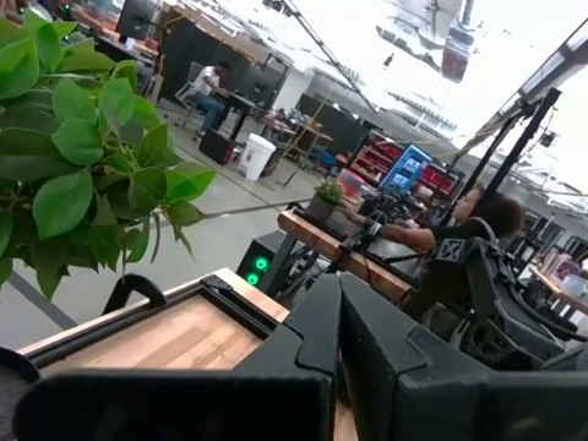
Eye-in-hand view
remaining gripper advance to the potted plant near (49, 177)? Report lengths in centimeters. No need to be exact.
11 centimeters
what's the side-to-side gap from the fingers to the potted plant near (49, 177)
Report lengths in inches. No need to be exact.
6 inches to the left
